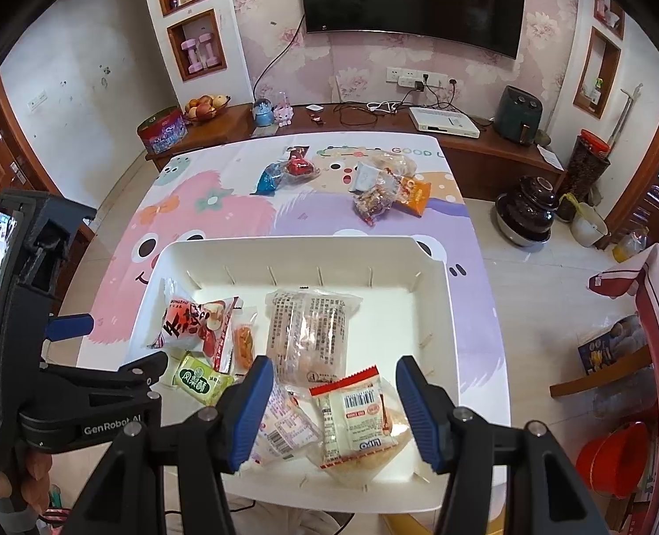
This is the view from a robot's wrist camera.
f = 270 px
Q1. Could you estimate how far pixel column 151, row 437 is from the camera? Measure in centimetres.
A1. 6.0 cm.

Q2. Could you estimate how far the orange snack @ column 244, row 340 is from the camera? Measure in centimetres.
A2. 27.2 cm.

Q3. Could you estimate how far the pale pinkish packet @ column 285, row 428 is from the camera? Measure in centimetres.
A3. 20.1 cm.

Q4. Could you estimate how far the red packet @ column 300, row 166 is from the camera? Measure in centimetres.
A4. 43.1 cm.

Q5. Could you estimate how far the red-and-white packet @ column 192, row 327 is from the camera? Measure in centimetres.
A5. 25.1 cm.

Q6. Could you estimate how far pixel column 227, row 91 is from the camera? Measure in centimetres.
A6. 117.4 cm.

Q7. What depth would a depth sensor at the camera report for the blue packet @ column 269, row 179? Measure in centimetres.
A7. 43.6 cm.

